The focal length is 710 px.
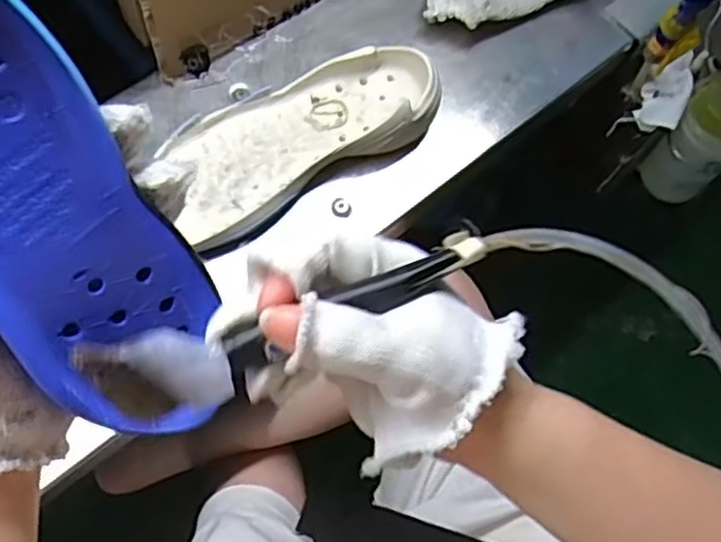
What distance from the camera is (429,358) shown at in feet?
0.868

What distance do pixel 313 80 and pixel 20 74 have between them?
385 millimetres

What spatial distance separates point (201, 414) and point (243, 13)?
16.72 inches

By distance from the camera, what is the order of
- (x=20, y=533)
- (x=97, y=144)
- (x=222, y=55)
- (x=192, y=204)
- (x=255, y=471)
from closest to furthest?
1. (x=97, y=144)
2. (x=20, y=533)
3. (x=192, y=204)
4. (x=222, y=55)
5. (x=255, y=471)

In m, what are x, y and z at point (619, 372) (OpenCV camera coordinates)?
(0.453, 0.178, 1.256)

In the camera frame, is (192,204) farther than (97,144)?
Yes

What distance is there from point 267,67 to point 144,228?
0.391 m

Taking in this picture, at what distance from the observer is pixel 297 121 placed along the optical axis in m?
0.589

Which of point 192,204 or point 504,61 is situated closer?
point 192,204

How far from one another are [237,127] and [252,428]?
300 mm

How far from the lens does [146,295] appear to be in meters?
0.283

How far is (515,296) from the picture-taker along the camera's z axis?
131.1 cm

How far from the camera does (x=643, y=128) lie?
73.1 centimetres

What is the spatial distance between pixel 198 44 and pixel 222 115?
0.067 metres

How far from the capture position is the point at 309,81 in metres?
0.594

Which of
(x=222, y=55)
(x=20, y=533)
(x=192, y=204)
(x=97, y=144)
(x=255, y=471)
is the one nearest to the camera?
(x=97, y=144)

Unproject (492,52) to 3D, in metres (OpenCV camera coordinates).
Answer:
(0.123, -0.204, 0.665)

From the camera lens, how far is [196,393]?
10.66 inches

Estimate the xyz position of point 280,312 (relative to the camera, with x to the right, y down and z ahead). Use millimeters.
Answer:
(-29, 15, 257)

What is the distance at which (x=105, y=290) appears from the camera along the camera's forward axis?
0.888 ft

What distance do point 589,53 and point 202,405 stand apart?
1.795 ft

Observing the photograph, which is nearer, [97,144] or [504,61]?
[97,144]

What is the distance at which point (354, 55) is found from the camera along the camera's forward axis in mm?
587
